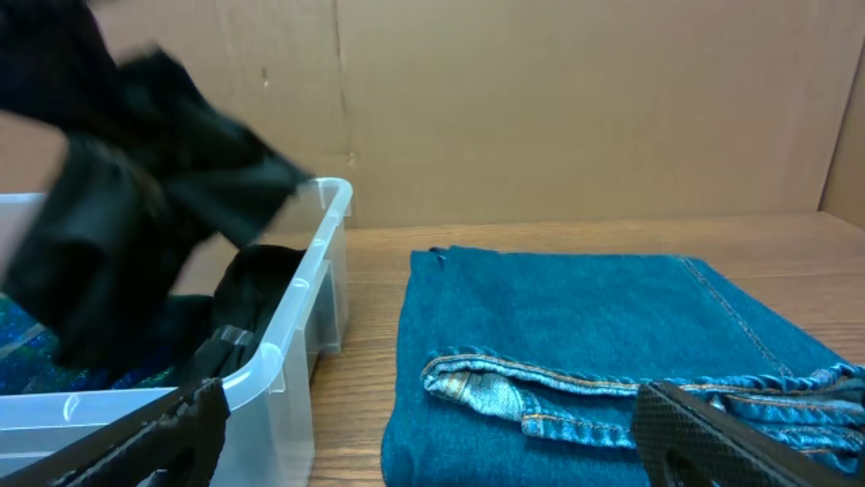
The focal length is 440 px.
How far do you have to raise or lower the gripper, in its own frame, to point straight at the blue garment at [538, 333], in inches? 5.1 inches down
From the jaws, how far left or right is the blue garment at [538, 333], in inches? 3.2 inches right
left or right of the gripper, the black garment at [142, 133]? Left
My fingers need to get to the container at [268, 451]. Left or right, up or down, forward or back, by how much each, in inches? 3.1 inches left, then 4.3 inches down, then 3.1 inches forward
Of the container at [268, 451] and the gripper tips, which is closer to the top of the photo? The gripper tips
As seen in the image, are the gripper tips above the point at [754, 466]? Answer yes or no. Yes
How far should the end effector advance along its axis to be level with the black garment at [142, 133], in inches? 7.8 inches
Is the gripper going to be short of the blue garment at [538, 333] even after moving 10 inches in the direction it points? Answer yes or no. No
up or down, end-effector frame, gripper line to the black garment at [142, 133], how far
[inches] 0.8 inches up
